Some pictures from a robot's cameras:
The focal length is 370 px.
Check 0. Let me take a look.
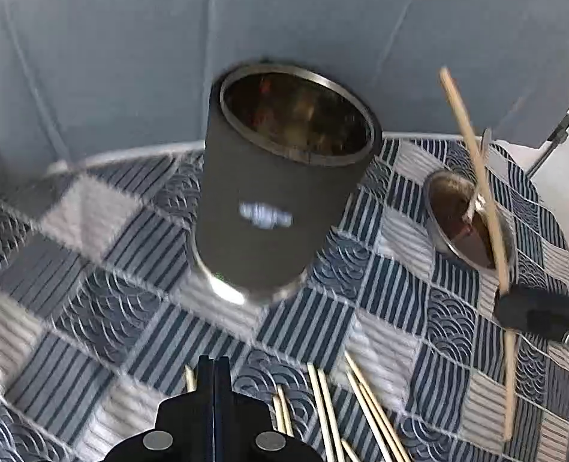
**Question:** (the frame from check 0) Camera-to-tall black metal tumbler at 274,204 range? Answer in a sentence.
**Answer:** Looking through the camera, the tall black metal tumbler at 274,204 is about 22.3 cm away.

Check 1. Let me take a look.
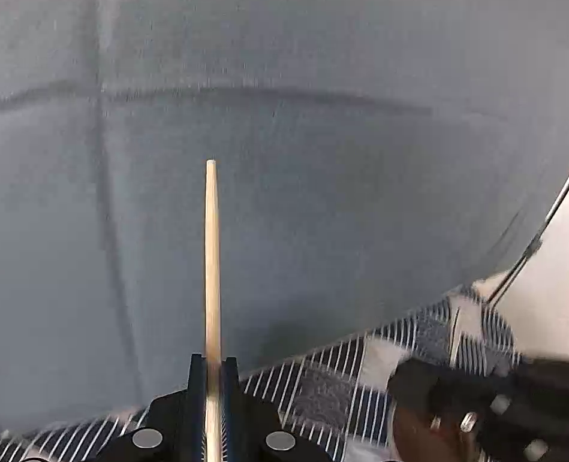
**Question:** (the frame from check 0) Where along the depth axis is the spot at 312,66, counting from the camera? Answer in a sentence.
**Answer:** Looking through the camera, the spot at 312,66 is about 35.8 cm away.

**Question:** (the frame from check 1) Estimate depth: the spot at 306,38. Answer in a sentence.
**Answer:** The spot at 306,38 appears at a camera distance of 14.3 cm.

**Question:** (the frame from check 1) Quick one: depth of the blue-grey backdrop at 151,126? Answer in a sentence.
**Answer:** The blue-grey backdrop at 151,126 lies at roughly 13.6 cm from the camera.

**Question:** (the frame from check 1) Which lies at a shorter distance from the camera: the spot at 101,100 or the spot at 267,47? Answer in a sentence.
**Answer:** Of the spot at 101,100 and the spot at 267,47, nearest the camera position is the spot at 101,100.

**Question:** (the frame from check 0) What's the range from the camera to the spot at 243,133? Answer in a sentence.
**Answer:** Relative to the camera, the spot at 243,133 sits at a depth of 19.6 cm.

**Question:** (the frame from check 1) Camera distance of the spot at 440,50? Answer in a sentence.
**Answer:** Seen from the camera, the spot at 440,50 lies at a depth of 18.7 cm.

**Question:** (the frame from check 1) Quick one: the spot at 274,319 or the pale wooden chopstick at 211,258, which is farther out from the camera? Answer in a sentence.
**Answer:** Ranking the pale wooden chopstick at 211,258 and the spot at 274,319 by depth, the farther comes out as the spot at 274,319.

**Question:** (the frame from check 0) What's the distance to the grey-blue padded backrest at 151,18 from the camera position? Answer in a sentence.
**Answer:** From the lens, the grey-blue padded backrest at 151,18 is about 24.6 cm away.

